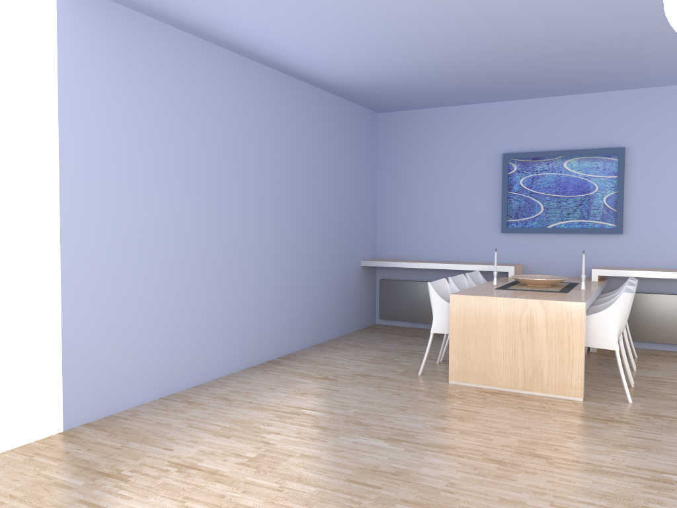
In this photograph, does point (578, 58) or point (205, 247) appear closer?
point (205, 247)

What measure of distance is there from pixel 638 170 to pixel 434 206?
2.24 m

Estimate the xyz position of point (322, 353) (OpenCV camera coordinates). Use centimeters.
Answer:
(-15, 98, 579)

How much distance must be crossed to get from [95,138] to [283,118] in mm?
2199

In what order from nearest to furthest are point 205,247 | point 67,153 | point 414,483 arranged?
point 414,483, point 67,153, point 205,247

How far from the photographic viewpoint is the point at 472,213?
273 inches

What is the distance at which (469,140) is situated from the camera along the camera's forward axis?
6915 mm

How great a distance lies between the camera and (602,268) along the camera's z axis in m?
6.06

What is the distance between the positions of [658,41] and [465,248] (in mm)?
3076

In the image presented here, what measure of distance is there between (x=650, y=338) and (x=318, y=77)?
428 centimetres

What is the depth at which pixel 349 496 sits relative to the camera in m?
2.72

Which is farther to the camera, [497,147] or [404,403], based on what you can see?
[497,147]

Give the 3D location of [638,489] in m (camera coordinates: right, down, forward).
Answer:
(1.44, 1.13, 2.82)

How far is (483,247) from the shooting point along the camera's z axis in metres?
6.89

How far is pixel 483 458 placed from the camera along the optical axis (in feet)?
10.5

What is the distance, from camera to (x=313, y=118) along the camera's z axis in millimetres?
6045

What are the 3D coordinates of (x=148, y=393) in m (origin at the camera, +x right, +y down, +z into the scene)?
(-1.35, 0.99, 4.15)

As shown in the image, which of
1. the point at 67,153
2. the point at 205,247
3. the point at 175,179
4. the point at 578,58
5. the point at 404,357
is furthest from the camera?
the point at 404,357

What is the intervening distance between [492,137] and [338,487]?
5008 mm

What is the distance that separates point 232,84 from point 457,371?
118 inches

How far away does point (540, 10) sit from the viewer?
3.91 m

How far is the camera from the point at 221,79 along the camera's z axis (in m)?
4.76

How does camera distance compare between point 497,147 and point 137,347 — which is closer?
point 137,347
